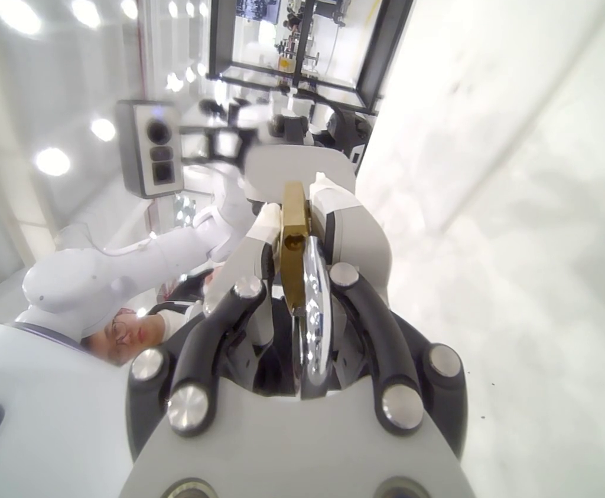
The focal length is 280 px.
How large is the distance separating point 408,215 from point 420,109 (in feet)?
0.46

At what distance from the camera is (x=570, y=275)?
0.520 feet

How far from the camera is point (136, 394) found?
0.07 metres

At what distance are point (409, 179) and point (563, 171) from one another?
20.2 cm

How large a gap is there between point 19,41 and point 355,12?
3397mm

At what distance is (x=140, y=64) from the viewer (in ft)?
13.12

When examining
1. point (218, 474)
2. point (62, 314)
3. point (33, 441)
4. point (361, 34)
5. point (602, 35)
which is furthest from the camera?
point (361, 34)

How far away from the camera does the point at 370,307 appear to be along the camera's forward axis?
7.9cm

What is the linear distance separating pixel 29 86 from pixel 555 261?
4.13 m

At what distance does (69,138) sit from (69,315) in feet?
13.35

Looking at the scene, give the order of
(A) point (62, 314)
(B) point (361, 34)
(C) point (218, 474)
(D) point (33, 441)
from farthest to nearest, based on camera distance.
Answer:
(B) point (361, 34), (A) point (62, 314), (D) point (33, 441), (C) point (218, 474)

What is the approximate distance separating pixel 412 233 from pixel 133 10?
17.356 ft

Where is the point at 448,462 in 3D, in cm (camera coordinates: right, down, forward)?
(2.7, 3.9, 5.4)

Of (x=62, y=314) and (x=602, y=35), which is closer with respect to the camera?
(x=602, y=35)

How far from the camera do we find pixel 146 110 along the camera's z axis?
0.17m

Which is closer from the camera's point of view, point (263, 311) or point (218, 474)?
point (218, 474)

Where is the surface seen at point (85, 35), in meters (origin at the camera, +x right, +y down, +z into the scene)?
(-2.614, -2.544, 2.981)

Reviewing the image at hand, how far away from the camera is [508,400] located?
0.632 ft

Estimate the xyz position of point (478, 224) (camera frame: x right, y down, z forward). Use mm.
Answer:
(149, -21, 235)

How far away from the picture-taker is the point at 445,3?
30.4cm

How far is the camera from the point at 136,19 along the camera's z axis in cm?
362.9

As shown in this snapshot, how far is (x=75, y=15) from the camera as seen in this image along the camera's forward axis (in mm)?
2748

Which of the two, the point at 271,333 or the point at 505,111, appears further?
the point at 505,111
